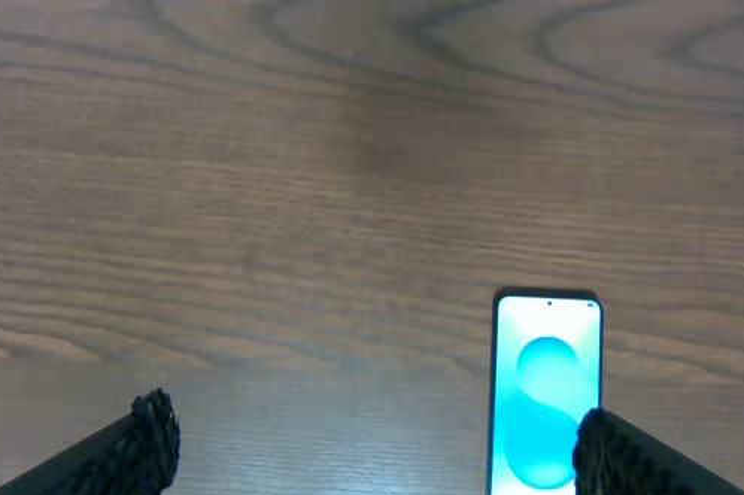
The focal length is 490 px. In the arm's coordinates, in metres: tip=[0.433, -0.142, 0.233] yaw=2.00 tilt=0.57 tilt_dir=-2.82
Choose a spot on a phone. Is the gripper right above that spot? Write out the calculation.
Phone: pixel (546, 319)
Where the gripper would land: (350, 358)
Offset right in the picture ≈ 0.133 m
Offset up in the picture ≈ 0.026 m
Picture right, in the arm's axes = (cos(yaw), sin(yaw)) = (cos(2.00), sin(2.00)) = (-0.416, 0.909)
Picture up, in the arm's axes = (-sin(yaw), cos(yaw)) = (-0.909, -0.416)
Move = offset right × picture right + offset up × picture up = 0.133 × (-0.416, 0.909) + 0.026 × (-0.909, -0.416) = (-0.079, 0.110) m
Target = tip + move = (0.433, -0.142) + (-0.079, 0.110) = (0.354, -0.032) m
Length of the move = √((-0.079)² + 0.110²) = 0.135 m
Lined up (within 0.02 m)? 0.135 ≥ 0.02, so no
